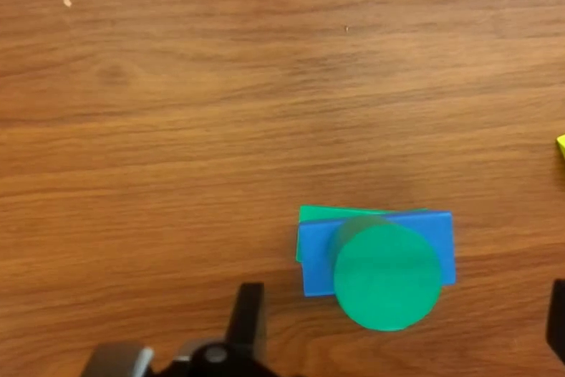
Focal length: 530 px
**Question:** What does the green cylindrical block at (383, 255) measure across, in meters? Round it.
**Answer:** About 0.03 m across.

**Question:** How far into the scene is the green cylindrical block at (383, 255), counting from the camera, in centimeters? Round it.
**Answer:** About 14 cm from the camera.

